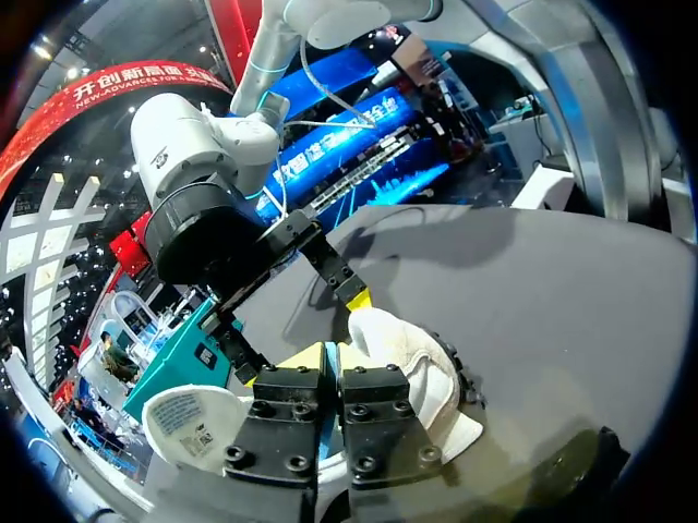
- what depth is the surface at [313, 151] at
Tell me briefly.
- Approximately 220 cm.
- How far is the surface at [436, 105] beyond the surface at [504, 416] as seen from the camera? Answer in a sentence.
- The gap is 285 cm.
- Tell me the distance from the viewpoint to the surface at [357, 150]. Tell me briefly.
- Looks like 232 cm.
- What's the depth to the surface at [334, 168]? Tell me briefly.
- Looks like 231 cm.
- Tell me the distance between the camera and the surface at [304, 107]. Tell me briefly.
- About 198 cm.
